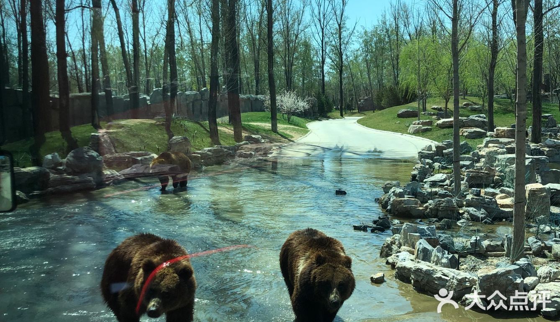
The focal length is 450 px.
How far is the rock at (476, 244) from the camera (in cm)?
717.2
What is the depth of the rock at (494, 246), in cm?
729.3
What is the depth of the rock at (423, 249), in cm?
647.7
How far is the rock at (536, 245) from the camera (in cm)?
706.2
